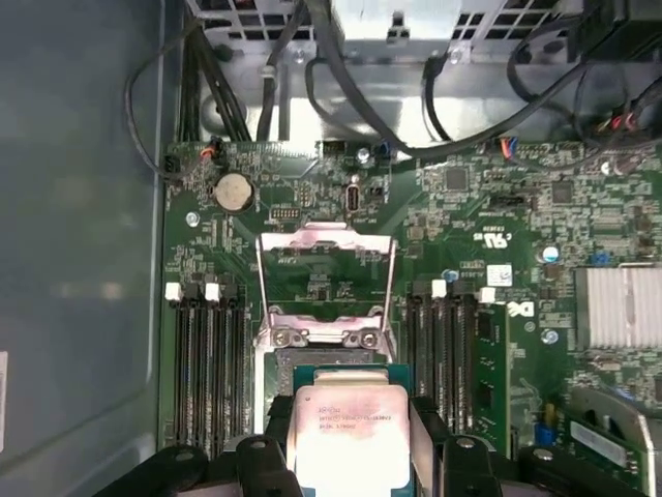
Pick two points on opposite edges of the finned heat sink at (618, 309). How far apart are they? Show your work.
Actual size ≈ 4.1 cm
Edges: (618, 268), (619, 347)
Apparent size = √((619 - 618)² + (347 - 268)²) = 79 px
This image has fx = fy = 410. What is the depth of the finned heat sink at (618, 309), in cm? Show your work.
Depth = focal length · actual size / apparent size = 410 · 4.1 / 79 = 21.3 cm
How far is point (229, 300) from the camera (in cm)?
21.4
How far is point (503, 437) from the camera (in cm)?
18.6
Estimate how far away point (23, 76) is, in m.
0.12
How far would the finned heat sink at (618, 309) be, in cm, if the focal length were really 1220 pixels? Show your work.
Depth = focal length · actual size / apparent size = 1220 · 4.1 / 79 = 63.3 cm
